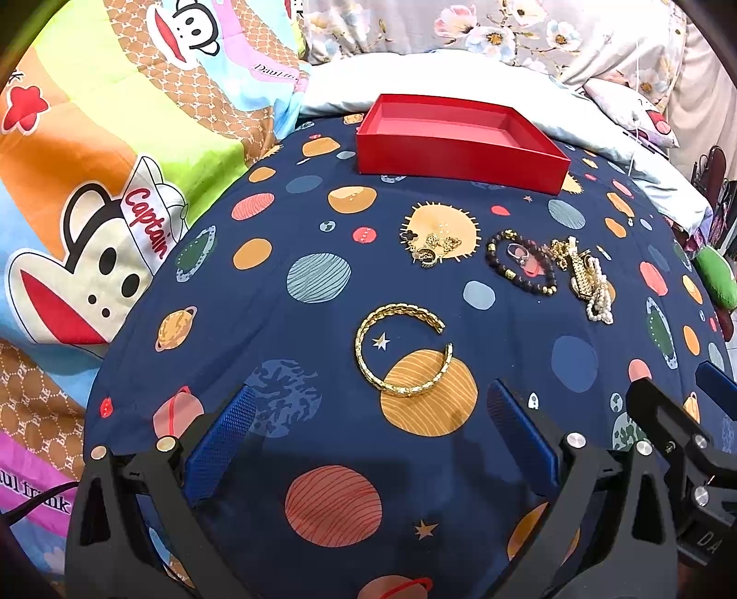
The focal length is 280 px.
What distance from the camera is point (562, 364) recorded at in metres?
0.152

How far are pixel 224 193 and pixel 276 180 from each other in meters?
0.072

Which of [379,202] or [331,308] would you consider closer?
[331,308]

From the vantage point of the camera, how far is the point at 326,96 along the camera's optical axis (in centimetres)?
44.9

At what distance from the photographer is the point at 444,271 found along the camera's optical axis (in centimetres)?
20.5

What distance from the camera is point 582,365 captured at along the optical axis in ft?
0.490

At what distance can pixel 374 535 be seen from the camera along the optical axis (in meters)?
0.104

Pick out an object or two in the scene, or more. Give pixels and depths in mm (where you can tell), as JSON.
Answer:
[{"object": "gold open bangle", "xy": [405, 390]}, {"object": "red open box", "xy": [456, 161], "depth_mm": 264}, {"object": "cartoon monkey blanket", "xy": [92, 184]}]

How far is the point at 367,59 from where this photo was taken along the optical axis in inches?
31.52

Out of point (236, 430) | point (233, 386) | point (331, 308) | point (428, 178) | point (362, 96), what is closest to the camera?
point (236, 430)

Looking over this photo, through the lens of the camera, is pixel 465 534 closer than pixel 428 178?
Yes

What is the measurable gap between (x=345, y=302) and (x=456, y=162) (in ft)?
0.650

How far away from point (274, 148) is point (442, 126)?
0.279 meters

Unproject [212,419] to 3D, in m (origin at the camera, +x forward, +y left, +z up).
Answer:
(0.080, 0.054, -0.041)

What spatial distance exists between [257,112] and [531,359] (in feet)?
1.735

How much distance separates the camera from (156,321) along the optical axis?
0.188 metres

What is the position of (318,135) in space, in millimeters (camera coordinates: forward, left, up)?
(398, 82, 265)

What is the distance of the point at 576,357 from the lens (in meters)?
0.154
